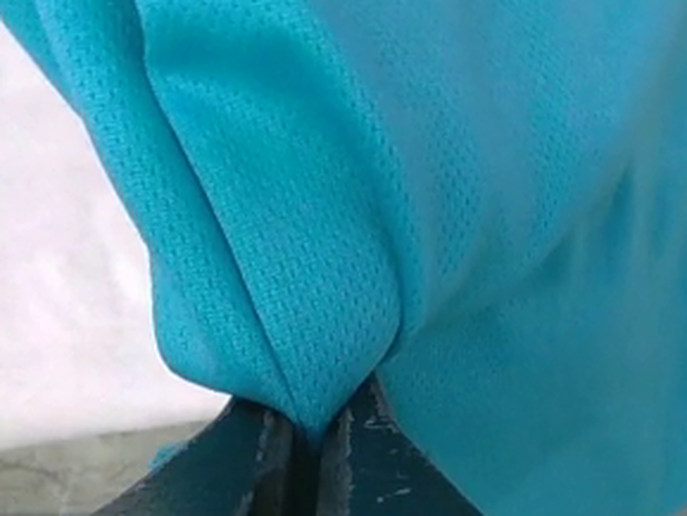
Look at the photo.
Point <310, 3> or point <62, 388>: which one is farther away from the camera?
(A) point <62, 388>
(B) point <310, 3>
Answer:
A
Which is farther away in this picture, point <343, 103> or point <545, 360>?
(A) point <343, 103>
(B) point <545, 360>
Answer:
B
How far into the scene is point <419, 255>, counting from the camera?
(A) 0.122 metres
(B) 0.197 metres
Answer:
A
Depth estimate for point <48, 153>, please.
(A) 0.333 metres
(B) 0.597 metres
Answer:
A
